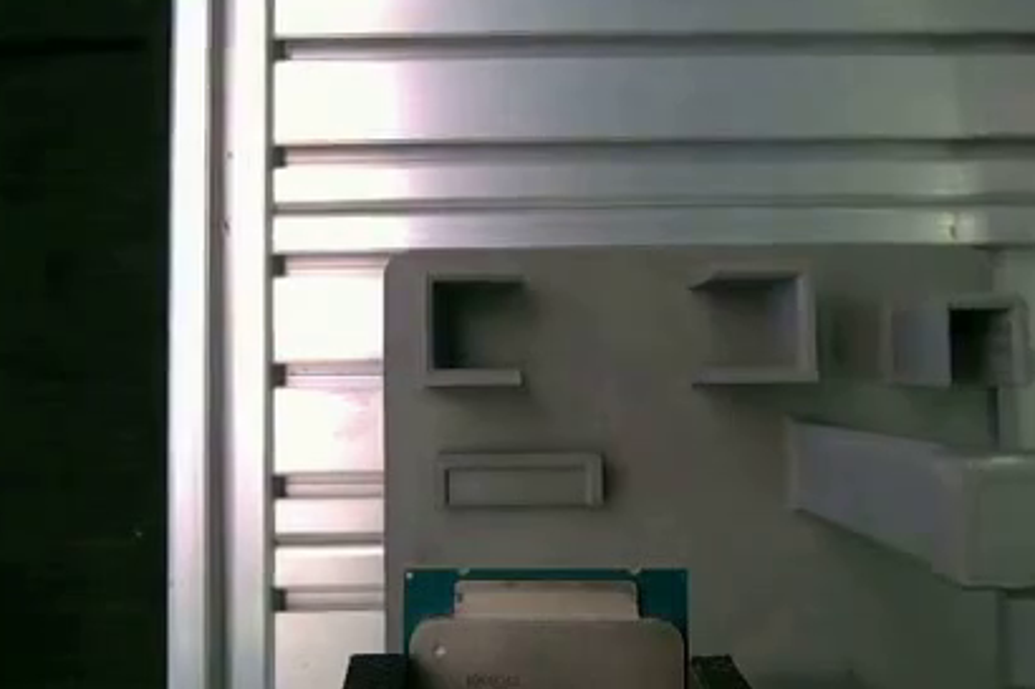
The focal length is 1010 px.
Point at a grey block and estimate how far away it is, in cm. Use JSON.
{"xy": [985, 518], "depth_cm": 21.3}
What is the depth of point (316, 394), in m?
0.36
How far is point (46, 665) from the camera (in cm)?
116.6
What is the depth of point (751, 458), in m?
0.35
